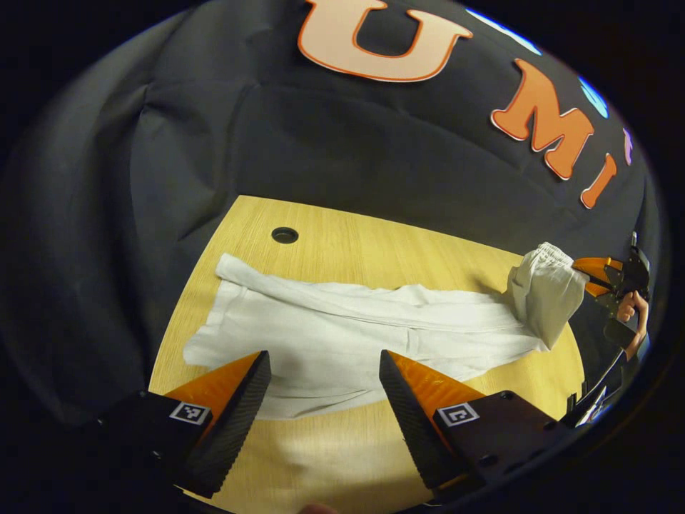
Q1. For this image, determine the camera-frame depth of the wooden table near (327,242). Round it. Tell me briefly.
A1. 48cm or so.

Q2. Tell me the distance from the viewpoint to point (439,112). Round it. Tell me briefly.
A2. About 34cm.

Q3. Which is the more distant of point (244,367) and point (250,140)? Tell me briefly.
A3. Point (250,140) is further away.

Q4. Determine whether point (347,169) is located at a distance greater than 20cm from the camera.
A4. Yes

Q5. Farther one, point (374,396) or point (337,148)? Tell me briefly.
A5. It would be point (337,148).

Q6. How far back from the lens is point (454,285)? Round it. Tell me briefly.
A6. I'd say 49cm.

